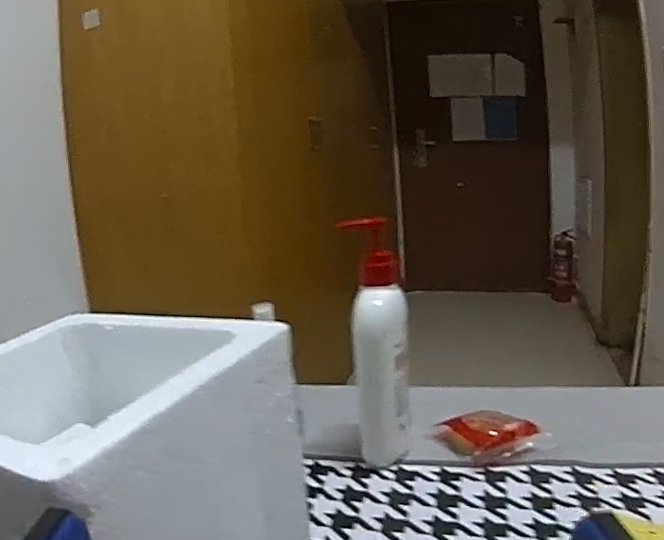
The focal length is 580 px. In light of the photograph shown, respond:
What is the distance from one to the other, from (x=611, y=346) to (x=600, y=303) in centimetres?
24.0

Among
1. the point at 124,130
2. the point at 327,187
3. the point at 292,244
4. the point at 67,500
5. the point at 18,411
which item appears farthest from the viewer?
the point at 327,187

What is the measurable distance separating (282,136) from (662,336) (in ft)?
4.737

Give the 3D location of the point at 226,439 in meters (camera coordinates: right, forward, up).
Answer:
(-0.048, 0.254, -0.077)

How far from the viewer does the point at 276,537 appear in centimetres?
29.6

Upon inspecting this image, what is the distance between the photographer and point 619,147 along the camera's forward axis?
2492 millimetres

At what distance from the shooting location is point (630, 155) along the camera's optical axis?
2458mm

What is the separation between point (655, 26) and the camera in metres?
1.611

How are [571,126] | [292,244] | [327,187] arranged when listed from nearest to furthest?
[292,244]
[327,187]
[571,126]

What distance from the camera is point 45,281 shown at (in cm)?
154.6

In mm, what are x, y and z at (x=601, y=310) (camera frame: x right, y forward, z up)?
(1366, 2714, -172)

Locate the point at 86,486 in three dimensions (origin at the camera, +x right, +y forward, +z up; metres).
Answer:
(-0.084, 0.173, -0.071)

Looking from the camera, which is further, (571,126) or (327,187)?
(571,126)

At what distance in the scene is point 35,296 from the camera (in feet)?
4.901

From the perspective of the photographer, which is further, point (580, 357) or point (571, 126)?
point (571, 126)

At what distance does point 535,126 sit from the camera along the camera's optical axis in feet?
11.834

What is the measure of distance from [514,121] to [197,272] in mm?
2760

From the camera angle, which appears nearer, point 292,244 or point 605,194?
point 292,244

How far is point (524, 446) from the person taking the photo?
1.444 ft

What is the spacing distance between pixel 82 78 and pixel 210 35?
1.458 ft

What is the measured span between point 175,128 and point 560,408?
4.313ft

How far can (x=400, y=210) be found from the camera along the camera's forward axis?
13.007 ft

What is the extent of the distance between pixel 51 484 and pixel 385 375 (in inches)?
12.01
